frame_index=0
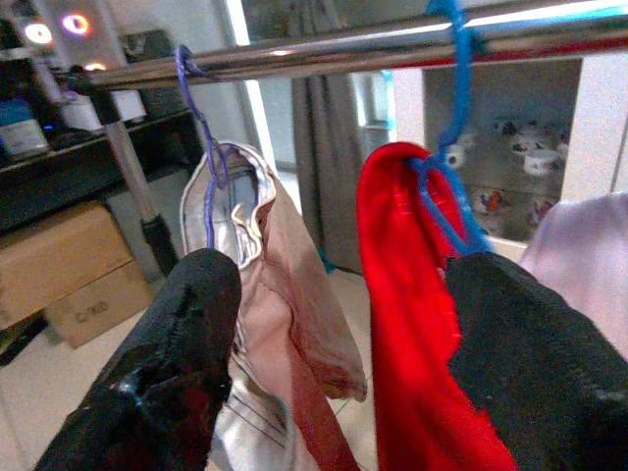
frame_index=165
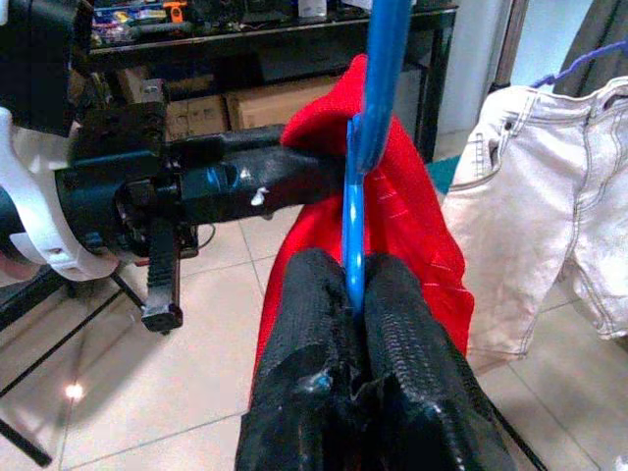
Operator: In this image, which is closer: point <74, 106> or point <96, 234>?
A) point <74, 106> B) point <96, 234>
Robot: A) point <74, 106>
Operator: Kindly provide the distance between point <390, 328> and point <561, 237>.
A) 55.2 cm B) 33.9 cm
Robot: A) 55.2 cm
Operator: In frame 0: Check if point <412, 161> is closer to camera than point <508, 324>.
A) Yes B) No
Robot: B) No
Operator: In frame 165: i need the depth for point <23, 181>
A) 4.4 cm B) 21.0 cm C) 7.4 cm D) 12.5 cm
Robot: D) 12.5 cm
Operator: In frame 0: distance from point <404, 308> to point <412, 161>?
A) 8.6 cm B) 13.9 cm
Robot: A) 8.6 cm
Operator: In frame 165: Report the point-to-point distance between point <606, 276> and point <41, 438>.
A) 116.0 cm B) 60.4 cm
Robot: A) 116.0 cm
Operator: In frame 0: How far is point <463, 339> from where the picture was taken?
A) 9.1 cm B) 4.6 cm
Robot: A) 9.1 cm
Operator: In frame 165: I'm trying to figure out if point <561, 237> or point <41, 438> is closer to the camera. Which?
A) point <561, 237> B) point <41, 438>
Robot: A) point <561, 237>
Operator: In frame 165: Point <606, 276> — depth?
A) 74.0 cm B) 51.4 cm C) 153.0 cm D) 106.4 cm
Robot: B) 51.4 cm
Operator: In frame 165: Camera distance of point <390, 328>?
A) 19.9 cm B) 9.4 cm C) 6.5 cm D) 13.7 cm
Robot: C) 6.5 cm
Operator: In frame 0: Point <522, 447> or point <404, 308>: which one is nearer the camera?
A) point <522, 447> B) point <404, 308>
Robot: A) point <522, 447>
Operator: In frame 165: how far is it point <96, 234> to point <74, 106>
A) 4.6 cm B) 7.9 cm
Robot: A) 4.6 cm
